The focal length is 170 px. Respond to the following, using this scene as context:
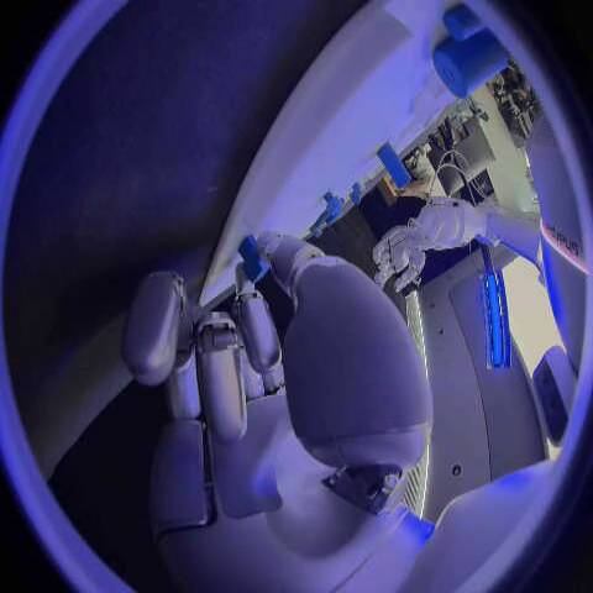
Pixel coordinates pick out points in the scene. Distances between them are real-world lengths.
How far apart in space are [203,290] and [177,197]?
0.100 meters

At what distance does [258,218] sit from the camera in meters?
0.082

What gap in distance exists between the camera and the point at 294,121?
52 millimetres

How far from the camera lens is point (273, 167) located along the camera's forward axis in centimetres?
6.6

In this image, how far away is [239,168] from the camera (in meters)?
0.068

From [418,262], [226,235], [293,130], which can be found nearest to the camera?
[293,130]

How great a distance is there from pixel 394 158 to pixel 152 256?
191 millimetres

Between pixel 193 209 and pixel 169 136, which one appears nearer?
pixel 169 136

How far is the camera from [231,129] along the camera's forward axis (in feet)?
0.157

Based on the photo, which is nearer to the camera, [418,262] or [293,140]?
[293,140]

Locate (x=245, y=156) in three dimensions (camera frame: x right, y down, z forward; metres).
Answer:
(-0.021, -0.051, 0.064)

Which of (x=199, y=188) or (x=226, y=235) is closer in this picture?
(x=199, y=188)

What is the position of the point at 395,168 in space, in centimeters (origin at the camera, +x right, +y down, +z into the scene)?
(9.6, -9.5, 11.9)

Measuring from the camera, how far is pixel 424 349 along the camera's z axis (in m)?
1.763

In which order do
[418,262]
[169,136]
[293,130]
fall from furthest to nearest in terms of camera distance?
[418,262]
[293,130]
[169,136]

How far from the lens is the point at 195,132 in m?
0.039

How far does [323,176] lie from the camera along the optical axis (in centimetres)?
9.0

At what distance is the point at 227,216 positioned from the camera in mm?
90

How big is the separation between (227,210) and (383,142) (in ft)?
0.455

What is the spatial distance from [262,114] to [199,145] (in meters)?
0.027

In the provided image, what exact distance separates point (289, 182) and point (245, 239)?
62 millimetres

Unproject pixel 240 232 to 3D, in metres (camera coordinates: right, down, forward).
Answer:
(-0.035, -0.034, 0.107)
